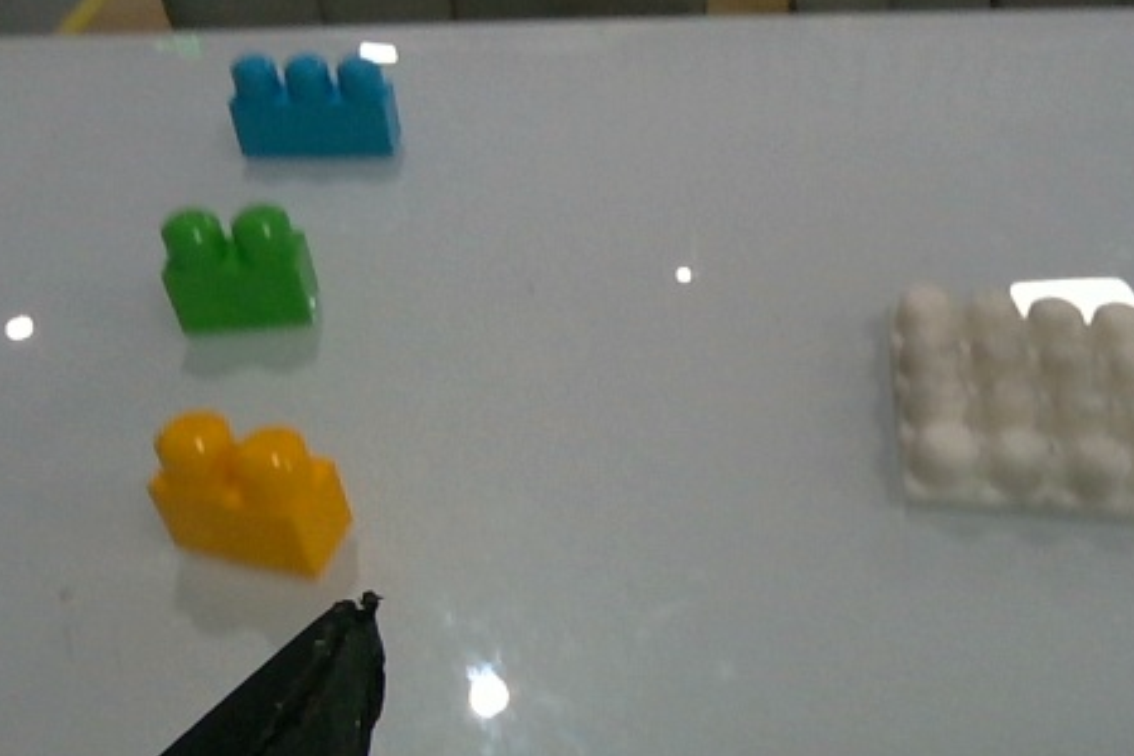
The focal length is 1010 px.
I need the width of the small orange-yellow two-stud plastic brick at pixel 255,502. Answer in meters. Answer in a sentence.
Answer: The true width of the small orange-yellow two-stud plastic brick at pixel 255,502 is 0.072 m.
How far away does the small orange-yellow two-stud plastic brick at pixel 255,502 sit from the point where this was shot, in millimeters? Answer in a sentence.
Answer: The camera is separated from the small orange-yellow two-stud plastic brick at pixel 255,502 by 371 mm.
